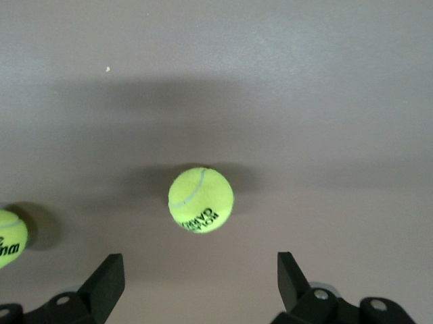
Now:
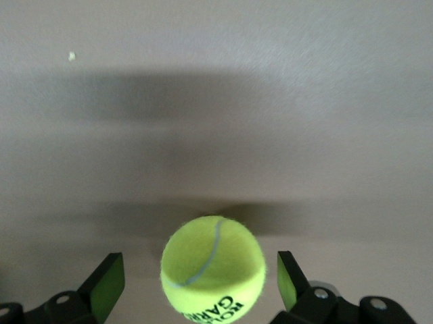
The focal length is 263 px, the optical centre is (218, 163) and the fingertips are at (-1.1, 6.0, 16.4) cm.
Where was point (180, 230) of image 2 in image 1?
[179, 176]
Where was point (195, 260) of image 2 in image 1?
[189, 190]
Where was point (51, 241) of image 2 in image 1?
[93, 197]
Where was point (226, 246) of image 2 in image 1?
[207, 182]
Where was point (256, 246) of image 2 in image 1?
[228, 184]
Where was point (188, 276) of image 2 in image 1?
[184, 199]
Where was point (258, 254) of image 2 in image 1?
[229, 189]
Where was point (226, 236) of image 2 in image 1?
[208, 177]
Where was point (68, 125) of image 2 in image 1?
[103, 117]
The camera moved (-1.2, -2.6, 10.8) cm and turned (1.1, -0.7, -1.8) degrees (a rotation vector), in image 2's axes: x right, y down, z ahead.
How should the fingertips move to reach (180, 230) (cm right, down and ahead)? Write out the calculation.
Match in image 1: (179, 176)
Lens distortion: small
Without the rotation = (179, 176) rotated by (-1.1, 0.7, 1.8) degrees = (182, 180)
Parallax in y = 180 − 230 = -50 px
Pixels from centre = 180 − 163 = 17 px
Depth = (focal length × move down − pixels from centre × move ahead) ÷ parallax = (263 × (-2.6) − 17 × 10.8) ÷ (-50) = (-683.8 − 183.6) ÷ (-50) = -867.4 ÷ (-50) = 17.3 cm
Right of the camera = (x − centre x) × depth ÷ focal length = (180 − 218) × 17.3 ÷ 263 = -2.5 cm
Down from the camera = (y − centre y) × depth ÷ focal length = (230 − 163) × 17.3 ÷ 263 = 4.4 cm
From the fingertips = (right, down, depth) − fingertips = (-2.5, 4.4, 17.3) − (-1.1, 6.0, 16.4) = (-1.4, -1.6, 0.9) cm
Is that point where the fingertips would close? maybe
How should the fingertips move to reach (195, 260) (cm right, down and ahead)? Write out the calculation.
Match in image 1: (189, 190)
Lens distortion: small
Without the rotation = (189, 190) rotated by (-1.1, 0.7, 1.8) degrees = (191, 194)
Parallax in y = 194 − 260 = -66 px
Pixels from centre = 194 − 163 = 31 px
Depth = (focal length × move down − pixels from centre × move ahead) ÷ parallax = (263 × (-2.6) − 31 × 10.8) ÷ (-66) = (-683.8 − 334.8) ÷ (-66) = -1018.6 ÷ (-66) = 15.4 cm
Right of the camera = (x − centre x) × depth ÷ focal length = (195 − 218) × 15.4 ÷ 263 = -1.3 cm
Down from the camera = (y − centre y) × depth ÷ focal length = (260 − 163) × 15.4 ÷ 263 = 5.7 cm
From the fingertips = (right, down, depth) − fingertips = (-1.3, 5.7, 15.4) − (-1.1, 6.0, 16.4) = (-0.2, -0.3, -1.0) cm
Is that point where the fingertips would close? yes
